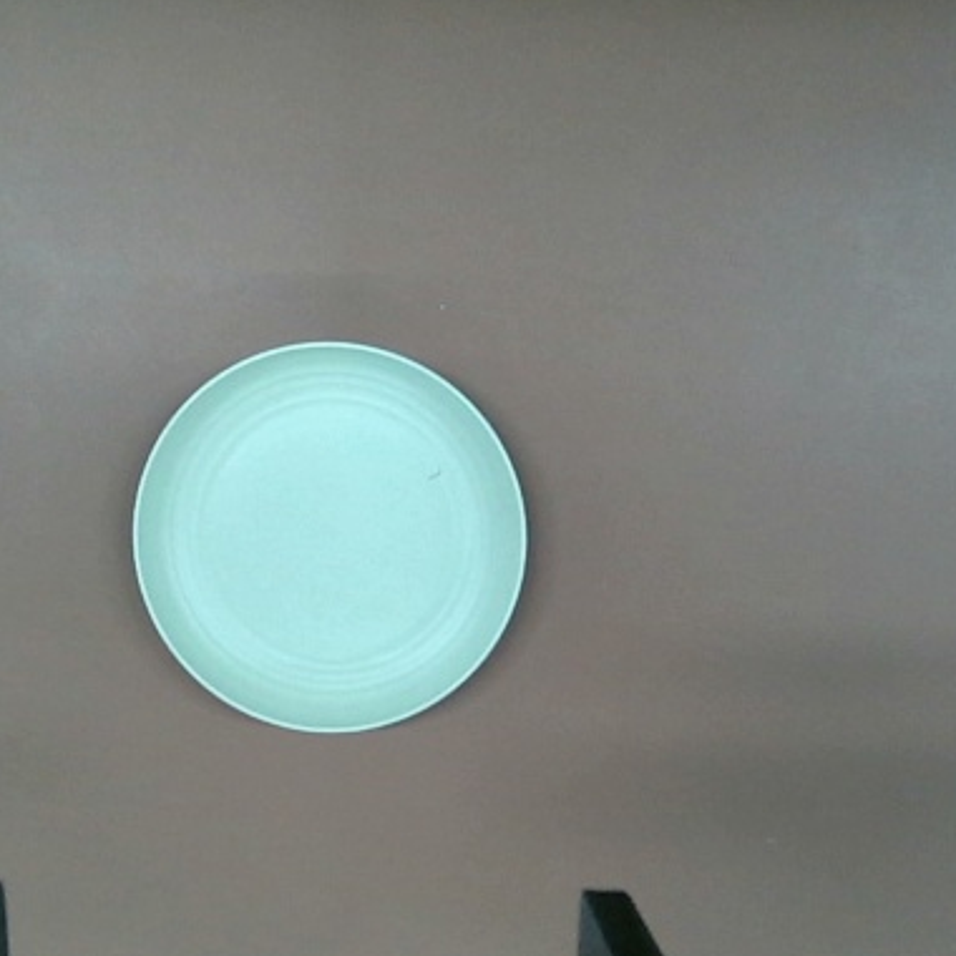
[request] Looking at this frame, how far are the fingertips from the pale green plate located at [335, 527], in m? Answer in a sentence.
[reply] The distance separating the pale green plate located at [335, 527] from the fingertips is 0.420 meters.
